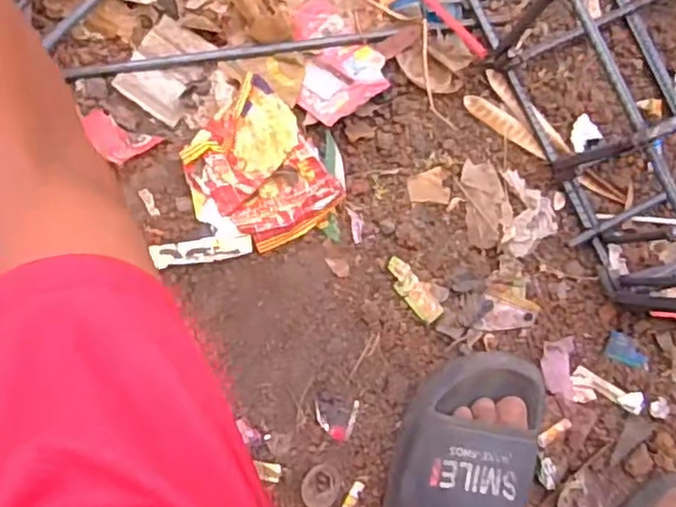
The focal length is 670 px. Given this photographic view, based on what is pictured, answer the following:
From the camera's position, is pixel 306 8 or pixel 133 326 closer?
pixel 133 326

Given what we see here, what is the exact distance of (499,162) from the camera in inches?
23.21

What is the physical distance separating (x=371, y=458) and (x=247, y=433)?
110 mm

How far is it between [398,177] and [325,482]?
274mm

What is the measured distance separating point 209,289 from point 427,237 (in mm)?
191

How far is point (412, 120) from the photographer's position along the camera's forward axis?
0.596 metres

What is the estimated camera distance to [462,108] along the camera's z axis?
0.599 metres

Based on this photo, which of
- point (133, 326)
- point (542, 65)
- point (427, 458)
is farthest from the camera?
point (542, 65)

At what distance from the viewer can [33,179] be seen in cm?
24.6

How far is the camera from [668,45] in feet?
1.968

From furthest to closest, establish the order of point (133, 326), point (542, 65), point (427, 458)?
point (542, 65), point (427, 458), point (133, 326)

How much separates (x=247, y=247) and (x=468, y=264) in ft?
0.626

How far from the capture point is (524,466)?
52.8 centimetres

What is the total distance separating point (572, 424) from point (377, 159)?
29.8 cm

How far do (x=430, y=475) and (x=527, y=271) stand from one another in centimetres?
19.4

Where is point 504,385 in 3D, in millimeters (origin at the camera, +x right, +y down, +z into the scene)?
(142, 113, 554)

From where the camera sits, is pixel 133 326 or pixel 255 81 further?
pixel 255 81

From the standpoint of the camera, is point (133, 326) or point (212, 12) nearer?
point (133, 326)

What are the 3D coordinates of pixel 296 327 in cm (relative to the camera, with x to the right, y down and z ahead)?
(-3.5, 6.4, 57.5)

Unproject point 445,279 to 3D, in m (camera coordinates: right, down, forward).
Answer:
(0.095, 0.023, 0.578)

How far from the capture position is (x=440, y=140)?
59.3 centimetres

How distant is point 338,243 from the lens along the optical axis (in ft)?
1.873

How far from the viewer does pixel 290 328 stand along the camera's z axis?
0.575 metres
